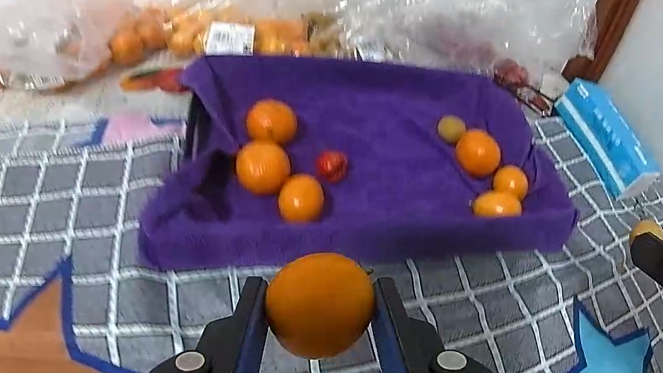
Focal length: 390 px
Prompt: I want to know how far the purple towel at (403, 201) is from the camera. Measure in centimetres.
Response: 30.9 cm

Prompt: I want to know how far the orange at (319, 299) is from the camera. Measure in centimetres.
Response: 10.0 cm

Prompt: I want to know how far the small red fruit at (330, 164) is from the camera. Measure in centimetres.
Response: 29.7 cm

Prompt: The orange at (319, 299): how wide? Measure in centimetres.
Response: 3.0 cm

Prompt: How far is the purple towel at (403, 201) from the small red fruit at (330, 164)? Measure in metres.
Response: 0.068 m

